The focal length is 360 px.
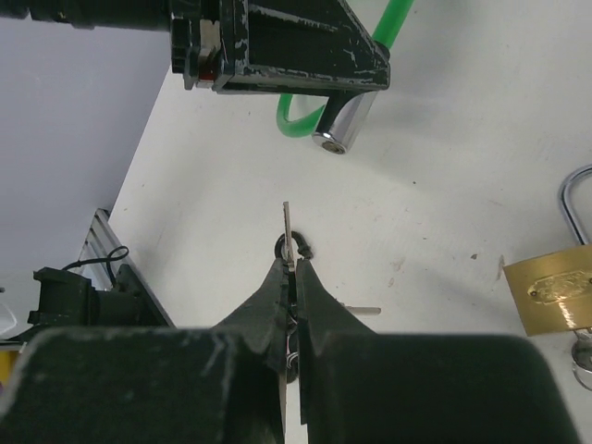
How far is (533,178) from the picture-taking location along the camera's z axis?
0.214m

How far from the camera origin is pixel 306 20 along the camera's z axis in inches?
5.85

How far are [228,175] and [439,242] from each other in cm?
26.6

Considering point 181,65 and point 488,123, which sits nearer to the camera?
point 181,65

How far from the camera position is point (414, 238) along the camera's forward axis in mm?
257

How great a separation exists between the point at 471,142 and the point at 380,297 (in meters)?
0.125

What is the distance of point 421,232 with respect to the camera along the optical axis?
0.255 m

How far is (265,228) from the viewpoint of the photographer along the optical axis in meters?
0.366

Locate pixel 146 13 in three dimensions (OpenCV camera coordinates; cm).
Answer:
(-5.9, -8.3, 14.0)

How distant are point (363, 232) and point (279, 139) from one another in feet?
0.500

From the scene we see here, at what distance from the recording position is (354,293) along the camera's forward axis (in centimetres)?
28.1

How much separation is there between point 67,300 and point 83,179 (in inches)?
14.01

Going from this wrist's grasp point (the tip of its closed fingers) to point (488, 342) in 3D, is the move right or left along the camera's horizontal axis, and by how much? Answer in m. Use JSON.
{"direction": "right", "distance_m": 0.020}

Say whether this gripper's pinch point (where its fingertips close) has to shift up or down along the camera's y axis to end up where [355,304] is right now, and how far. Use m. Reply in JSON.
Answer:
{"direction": "down", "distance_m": 0.044}

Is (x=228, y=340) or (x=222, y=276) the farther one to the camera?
(x=222, y=276)

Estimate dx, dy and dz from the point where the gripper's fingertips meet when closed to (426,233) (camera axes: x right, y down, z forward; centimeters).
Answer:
(9.2, -1.1, 10.3)

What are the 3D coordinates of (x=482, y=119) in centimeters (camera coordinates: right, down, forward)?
(12.6, -7.1, 24.2)

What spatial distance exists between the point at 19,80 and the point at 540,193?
0.722 m

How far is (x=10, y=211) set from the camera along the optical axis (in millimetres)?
633

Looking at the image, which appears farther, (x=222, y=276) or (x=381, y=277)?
(x=222, y=276)

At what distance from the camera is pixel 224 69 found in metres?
0.133

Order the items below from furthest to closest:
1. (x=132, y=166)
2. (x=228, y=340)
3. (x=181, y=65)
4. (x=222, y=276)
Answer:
(x=132, y=166) > (x=222, y=276) > (x=181, y=65) > (x=228, y=340)

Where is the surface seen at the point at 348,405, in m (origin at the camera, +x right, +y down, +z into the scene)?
(0.004, 0.016, 0.031)

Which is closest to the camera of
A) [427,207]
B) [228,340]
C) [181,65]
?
[228,340]

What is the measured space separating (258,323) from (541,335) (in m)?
0.187

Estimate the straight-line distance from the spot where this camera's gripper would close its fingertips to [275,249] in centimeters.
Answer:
19.5

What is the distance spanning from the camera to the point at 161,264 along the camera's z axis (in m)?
0.494
